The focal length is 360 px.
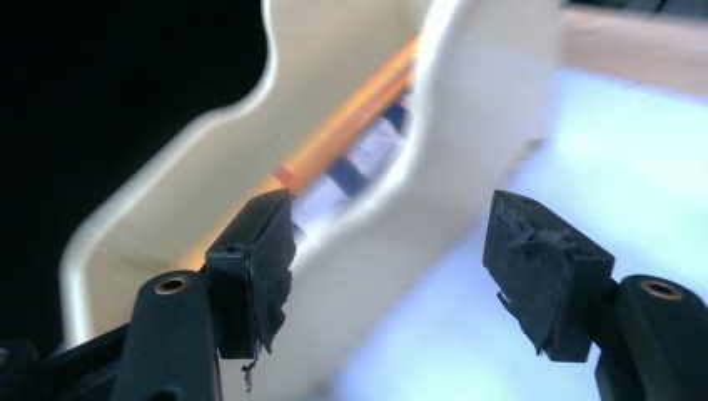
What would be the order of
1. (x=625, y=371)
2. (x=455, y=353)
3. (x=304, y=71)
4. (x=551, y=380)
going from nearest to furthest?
(x=625, y=371) < (x=551, y=380) < (x=455, y=353) < (x=304, y=71)

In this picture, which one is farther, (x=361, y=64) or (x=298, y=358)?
(x=361, y=64)

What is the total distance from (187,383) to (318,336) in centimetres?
21.0

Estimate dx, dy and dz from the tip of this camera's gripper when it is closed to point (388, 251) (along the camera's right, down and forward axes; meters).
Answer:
(0.014, 0.028, 0.129)

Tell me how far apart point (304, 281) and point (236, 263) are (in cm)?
13.7

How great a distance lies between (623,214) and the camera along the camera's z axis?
26.0 centimetres

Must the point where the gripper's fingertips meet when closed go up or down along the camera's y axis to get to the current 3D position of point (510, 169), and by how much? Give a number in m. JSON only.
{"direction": "up", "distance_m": 0.031}

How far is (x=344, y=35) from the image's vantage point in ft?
1.03

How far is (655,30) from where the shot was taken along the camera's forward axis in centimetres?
32.8

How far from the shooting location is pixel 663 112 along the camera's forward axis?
0.28 metres

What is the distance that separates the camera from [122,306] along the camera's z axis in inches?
9.96

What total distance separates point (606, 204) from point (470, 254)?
0.11 m

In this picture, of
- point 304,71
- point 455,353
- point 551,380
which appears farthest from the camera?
point 304,71

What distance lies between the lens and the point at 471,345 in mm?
264

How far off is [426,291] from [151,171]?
0.23 meters

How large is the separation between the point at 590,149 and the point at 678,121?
0.06 meters

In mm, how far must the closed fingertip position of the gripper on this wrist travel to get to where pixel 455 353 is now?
198

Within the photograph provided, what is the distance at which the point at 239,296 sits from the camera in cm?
7.2

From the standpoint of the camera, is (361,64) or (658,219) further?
(361,64)

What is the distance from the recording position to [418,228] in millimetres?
248

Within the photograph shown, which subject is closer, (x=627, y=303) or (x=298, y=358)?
(x=627, y=303)

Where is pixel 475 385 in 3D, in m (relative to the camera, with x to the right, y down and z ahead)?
(0.084, 0.128, 0.251)

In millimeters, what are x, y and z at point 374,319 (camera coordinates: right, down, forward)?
(17, 95, 289)

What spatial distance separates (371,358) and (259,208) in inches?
9.49

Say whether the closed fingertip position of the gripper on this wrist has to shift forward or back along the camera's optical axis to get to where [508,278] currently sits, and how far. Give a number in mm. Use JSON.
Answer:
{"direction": "back", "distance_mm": 22}

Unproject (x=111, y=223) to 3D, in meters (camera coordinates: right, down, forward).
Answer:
(-0.174, 0.016, 0.259)

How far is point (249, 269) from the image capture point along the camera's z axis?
0.07m
